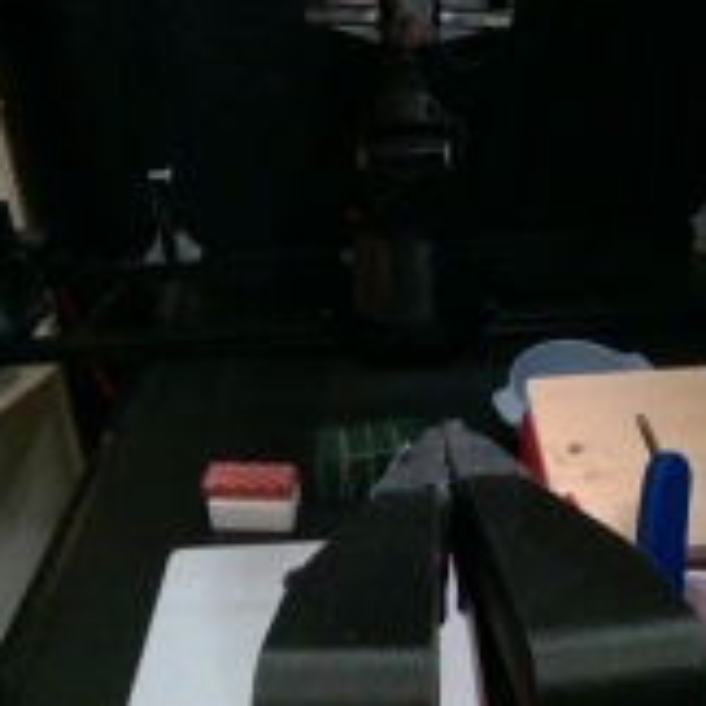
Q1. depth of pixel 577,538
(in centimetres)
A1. 9.1 centimetres

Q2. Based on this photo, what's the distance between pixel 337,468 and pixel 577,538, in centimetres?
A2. 44.8 centimetres

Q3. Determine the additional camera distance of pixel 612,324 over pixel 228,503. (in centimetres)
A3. 17.0 centimetres

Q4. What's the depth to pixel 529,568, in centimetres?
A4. 8.6 centimetres

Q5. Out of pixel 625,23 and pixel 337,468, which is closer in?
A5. pixel 337,468

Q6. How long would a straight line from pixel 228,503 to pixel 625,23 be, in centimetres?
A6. 59.7 centimetres

